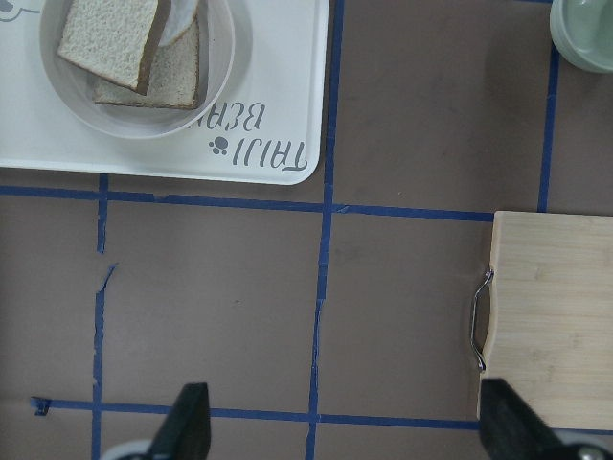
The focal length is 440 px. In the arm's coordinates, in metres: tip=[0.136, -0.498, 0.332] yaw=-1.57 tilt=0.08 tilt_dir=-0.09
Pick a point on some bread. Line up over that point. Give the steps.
Bread: at (111, 35)
Spot straight below the gripper: (318, 278)
Gap right in the image ≈ -0.200 m
Gap up in the image ≈ 0.250 m
Image right, in the arm's axes = (cos(yaw), sin(yaw)) = (cos(-1.57), sin(-1.57)) = (0.001, -1.000)
Image up, in the arm's axes = (-sin(yaw), cos(yaw)) = (1.000, 0.001)
Move = gap right × image right + gap up × image up = -0.200 × (0.001, -1.000) + 0.250 × (1.000, 0.001) = (0.250, 0.200) m
New position = tip + move = (0.136, -0.498) + (0.250, 0.200) = (0.386, -0.298) m
Distance to move = √(0.250² + 0.200²) = 0.320 m
Lined up to begin with (within 0.02 m)? 0.320 ≥ 0.02, so no
